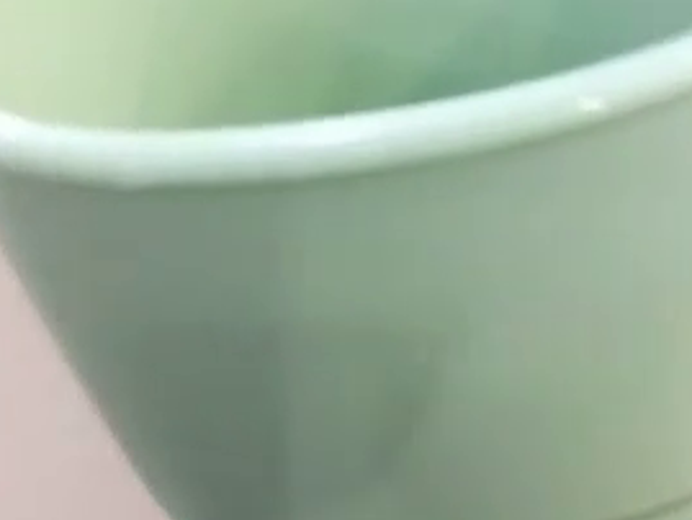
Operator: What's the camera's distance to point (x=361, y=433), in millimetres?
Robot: 64
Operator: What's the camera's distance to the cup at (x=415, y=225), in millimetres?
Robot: 52
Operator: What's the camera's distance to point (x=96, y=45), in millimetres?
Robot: 94
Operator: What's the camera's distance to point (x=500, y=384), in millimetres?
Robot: 60
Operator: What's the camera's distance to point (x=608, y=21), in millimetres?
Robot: 104
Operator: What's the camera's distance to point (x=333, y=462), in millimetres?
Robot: 67
